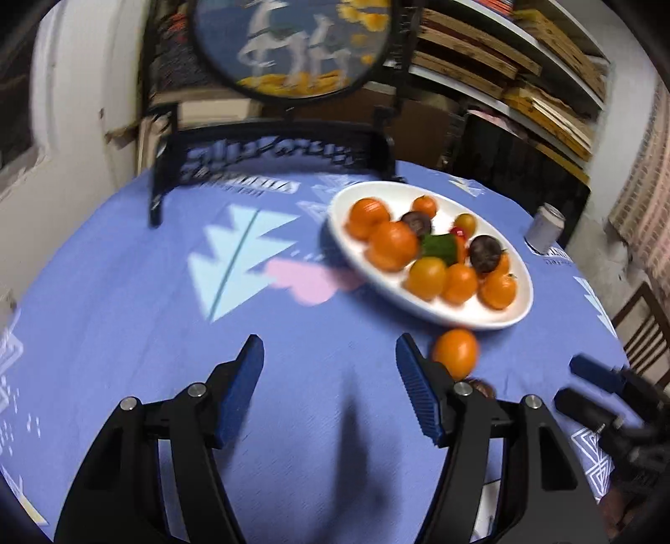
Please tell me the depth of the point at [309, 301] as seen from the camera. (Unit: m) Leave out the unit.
0.212
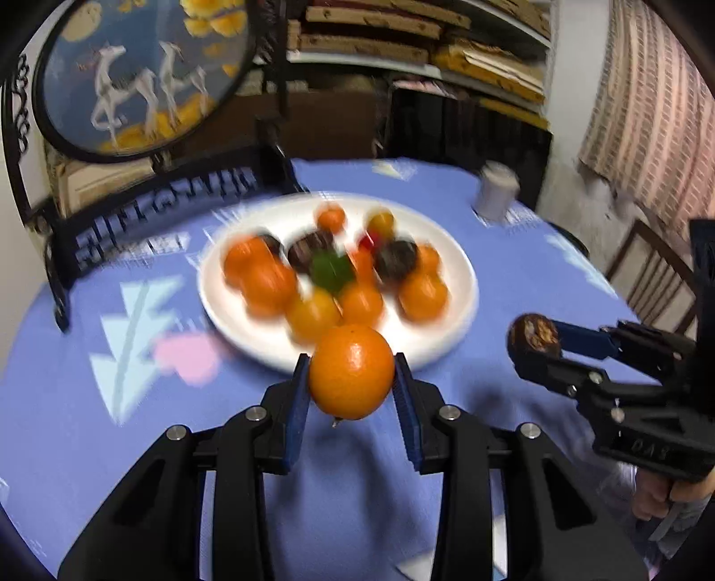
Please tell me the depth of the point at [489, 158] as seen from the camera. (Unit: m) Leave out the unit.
1.060
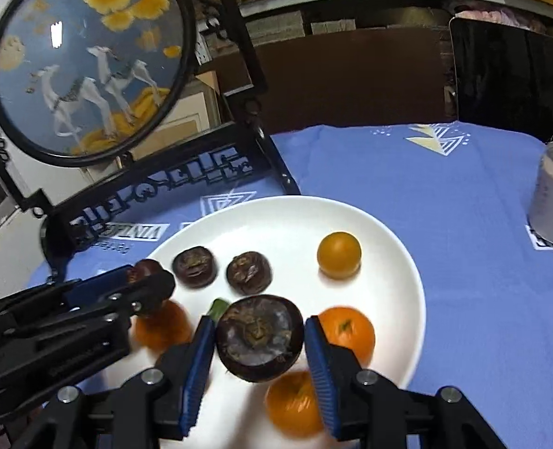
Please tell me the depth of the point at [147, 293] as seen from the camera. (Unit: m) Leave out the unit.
0.148
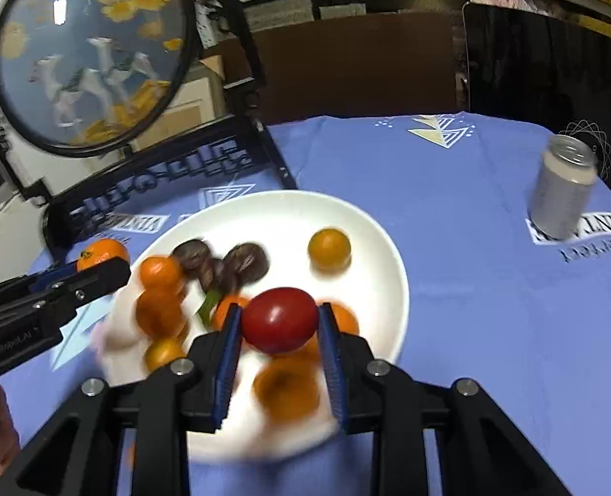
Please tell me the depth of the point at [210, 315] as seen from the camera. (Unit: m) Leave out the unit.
0.212
